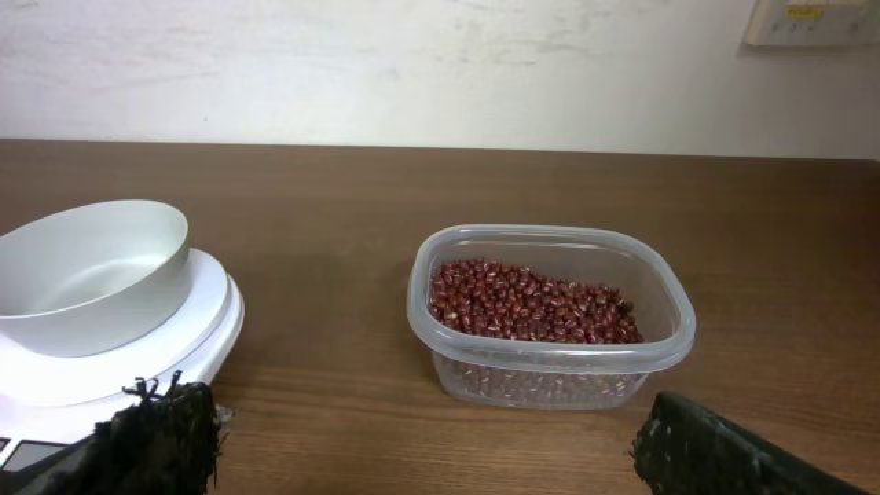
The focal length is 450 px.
the white scale at [62, 396] forward distance from tips along the gripper's pointing direction - 4.7 inches.
